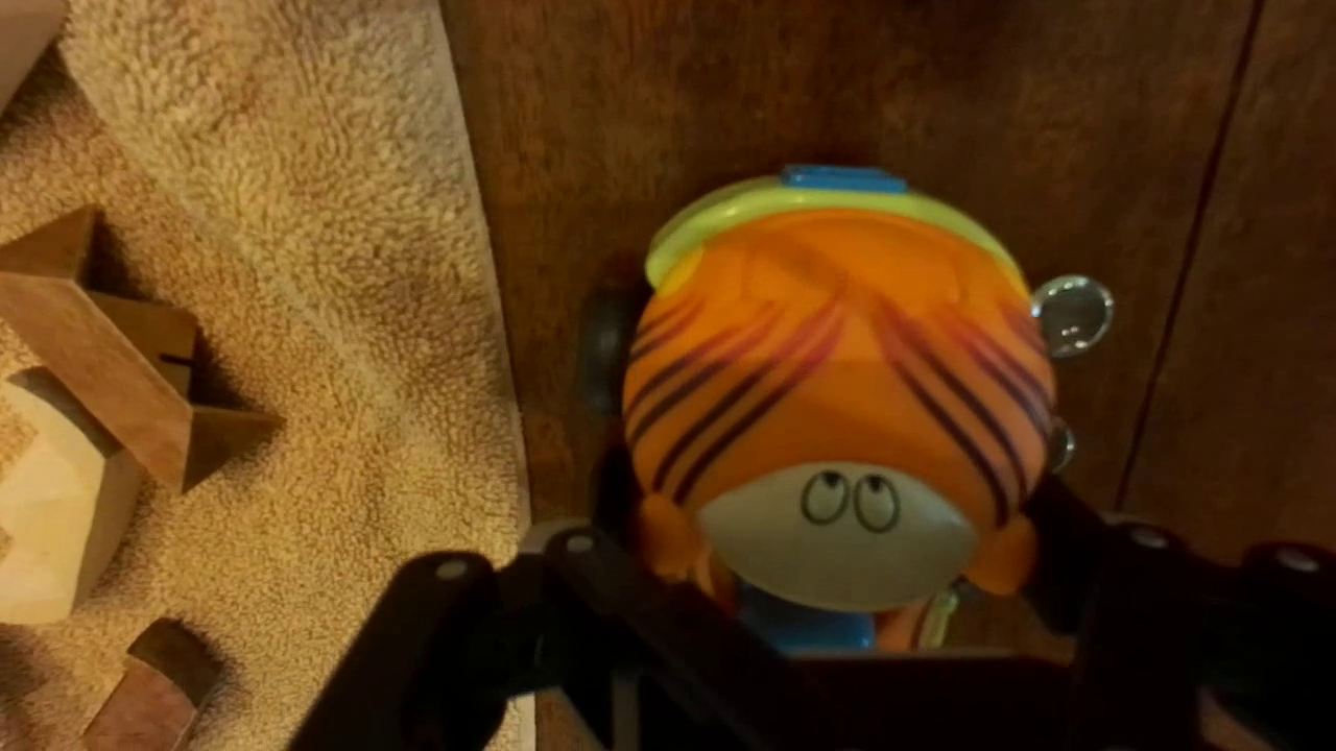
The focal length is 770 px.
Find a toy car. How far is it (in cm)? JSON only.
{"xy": [844, 385], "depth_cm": 11.9}
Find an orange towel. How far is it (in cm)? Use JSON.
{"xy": [343, 343], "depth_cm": 17.7}
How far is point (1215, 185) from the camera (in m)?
0.16
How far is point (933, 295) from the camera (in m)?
0.12
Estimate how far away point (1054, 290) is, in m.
0.17
